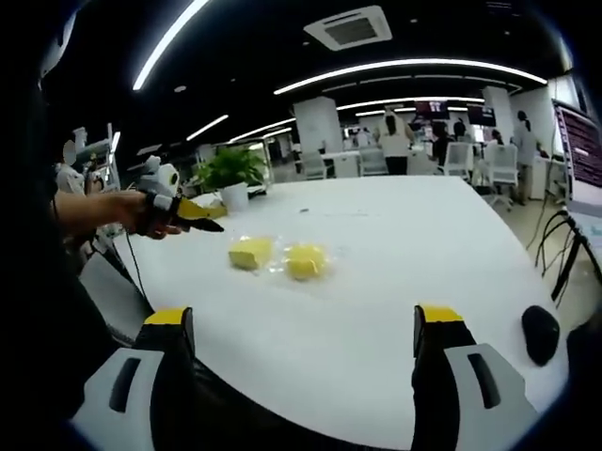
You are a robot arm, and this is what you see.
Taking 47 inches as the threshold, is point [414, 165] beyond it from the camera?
Yes
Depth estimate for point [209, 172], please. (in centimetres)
91.0 centimetres
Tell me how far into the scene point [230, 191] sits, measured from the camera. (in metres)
0.930 metres
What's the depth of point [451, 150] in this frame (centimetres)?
187.4 centimetres
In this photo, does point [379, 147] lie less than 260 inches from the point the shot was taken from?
Yes
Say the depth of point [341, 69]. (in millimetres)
3037 millimetres
